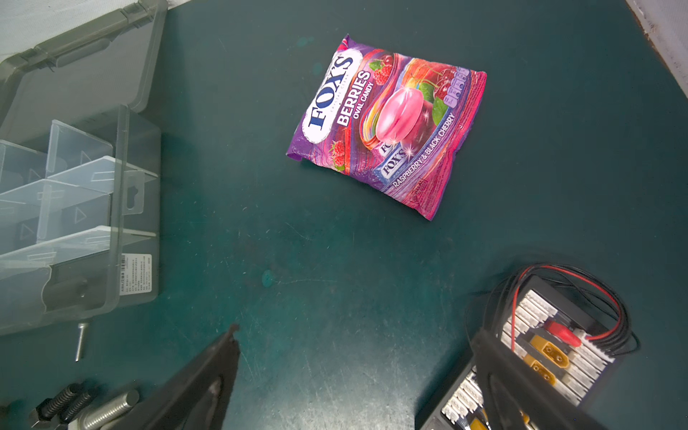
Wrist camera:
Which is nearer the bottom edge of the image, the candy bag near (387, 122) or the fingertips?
the fingertips
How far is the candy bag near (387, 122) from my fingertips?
16.9 cm
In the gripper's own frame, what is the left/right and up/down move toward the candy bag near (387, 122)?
right by 3.1 cm; up by 5.5 cm
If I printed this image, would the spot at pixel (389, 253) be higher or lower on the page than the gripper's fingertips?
higher
